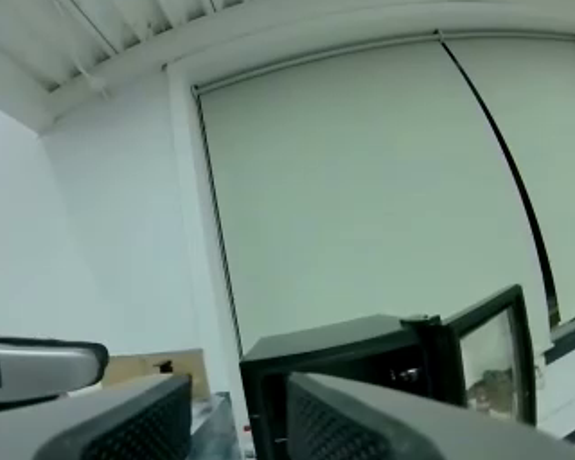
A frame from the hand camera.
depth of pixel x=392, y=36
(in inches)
62.6 inches.
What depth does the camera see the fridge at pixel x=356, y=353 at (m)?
0.475 meters.
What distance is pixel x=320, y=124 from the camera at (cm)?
150.3 centimeters.
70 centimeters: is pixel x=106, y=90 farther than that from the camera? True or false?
True.
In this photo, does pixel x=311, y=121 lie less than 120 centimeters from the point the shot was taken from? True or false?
False.
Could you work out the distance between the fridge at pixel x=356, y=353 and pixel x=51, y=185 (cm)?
198.2 centimeters.
